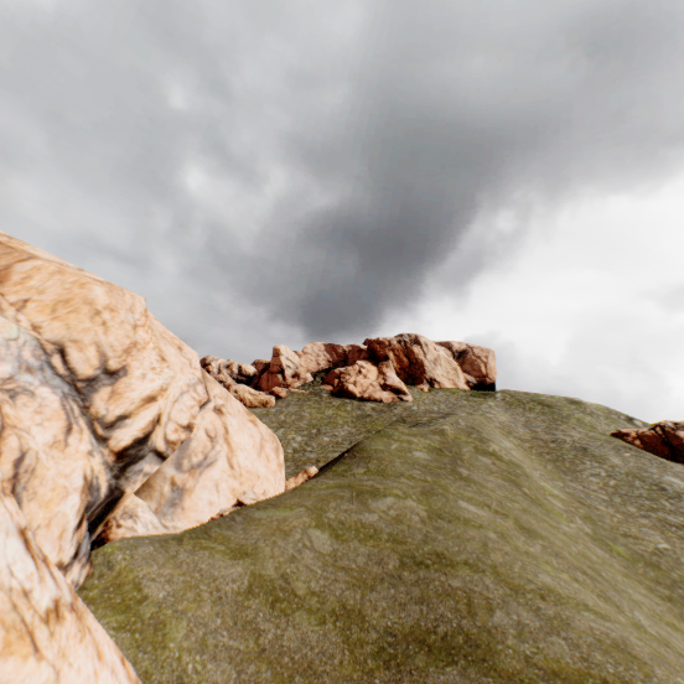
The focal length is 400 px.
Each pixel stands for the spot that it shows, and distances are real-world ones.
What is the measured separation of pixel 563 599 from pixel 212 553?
372 inches

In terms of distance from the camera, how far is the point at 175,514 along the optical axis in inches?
550

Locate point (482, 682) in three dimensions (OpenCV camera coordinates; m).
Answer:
(2.66, 6.45, 7.38)

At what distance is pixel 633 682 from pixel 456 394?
59.8m

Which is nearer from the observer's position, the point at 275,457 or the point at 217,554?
the point at 217,554

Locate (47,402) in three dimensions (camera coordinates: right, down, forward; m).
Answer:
(-6.57, 1.37, 8.94)

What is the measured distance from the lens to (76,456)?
9.08 metres

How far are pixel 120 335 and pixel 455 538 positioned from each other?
39.9 feet

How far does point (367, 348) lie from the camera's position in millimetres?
73556

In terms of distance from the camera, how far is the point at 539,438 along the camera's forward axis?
148 ft

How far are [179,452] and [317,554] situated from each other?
6657mm

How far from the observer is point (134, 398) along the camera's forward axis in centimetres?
1112

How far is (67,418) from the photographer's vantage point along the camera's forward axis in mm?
9259

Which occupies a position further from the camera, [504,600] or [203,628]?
[504,600]

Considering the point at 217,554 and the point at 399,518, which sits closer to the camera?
the point at 217,554

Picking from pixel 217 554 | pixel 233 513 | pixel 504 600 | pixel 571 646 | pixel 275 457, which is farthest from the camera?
pixel 275 457

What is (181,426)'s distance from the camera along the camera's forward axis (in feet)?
44.8

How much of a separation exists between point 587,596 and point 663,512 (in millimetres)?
21176

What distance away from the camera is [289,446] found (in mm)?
40539

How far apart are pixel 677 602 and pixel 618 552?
3702mm

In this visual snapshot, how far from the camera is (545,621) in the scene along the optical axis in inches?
353

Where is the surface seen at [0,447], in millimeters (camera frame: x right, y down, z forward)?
(-5913, 1857, 6932)

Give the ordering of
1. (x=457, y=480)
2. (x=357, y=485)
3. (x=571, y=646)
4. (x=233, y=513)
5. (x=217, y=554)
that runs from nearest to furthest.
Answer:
(x=571, y=646) → (x=217, y=554) → (x=233, y=513) → (x=357, y=485) → (x=457, y=480)
